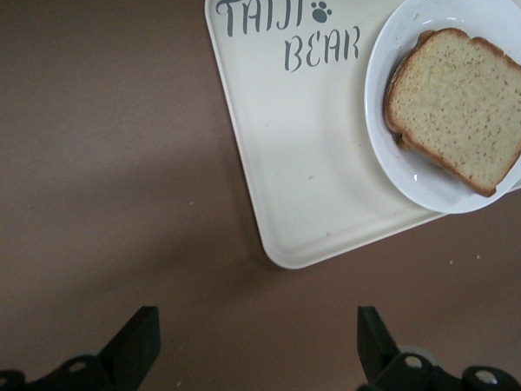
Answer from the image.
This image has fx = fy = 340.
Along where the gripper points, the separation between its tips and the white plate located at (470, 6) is 7.4 in.
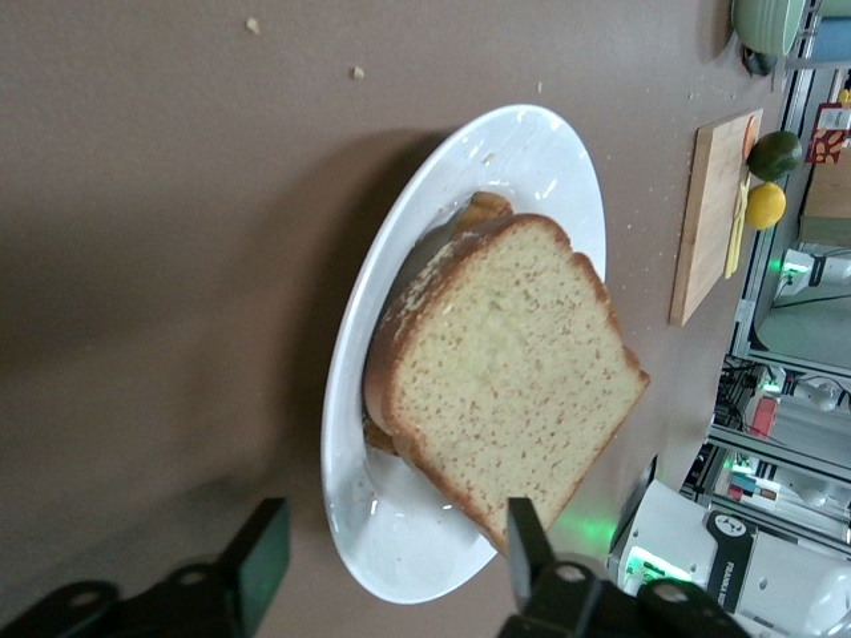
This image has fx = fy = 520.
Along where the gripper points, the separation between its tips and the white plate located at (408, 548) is 2.3 in.
